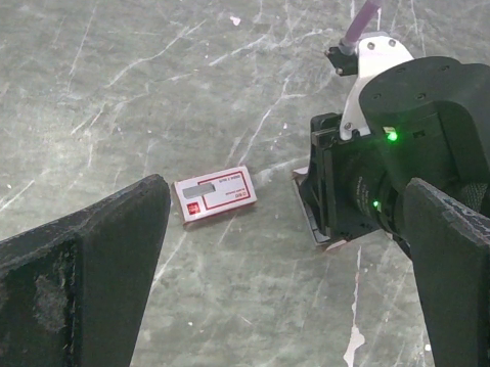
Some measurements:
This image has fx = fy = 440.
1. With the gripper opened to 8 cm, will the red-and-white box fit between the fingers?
yes
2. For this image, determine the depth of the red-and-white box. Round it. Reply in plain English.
Looks like 40 cm.
